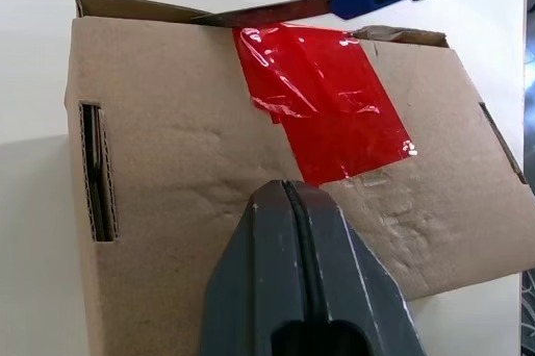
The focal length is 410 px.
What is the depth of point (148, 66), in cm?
10.9
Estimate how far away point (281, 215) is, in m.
0.07
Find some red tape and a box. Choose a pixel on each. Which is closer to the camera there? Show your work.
Red tape: at (311, 76), depth ≈ 12.8 cm
Box: at (172, 147), depth ≈ 10.2 cm
Compare the depths: 10.2 < 12.8
Closer: box
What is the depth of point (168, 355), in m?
0.08
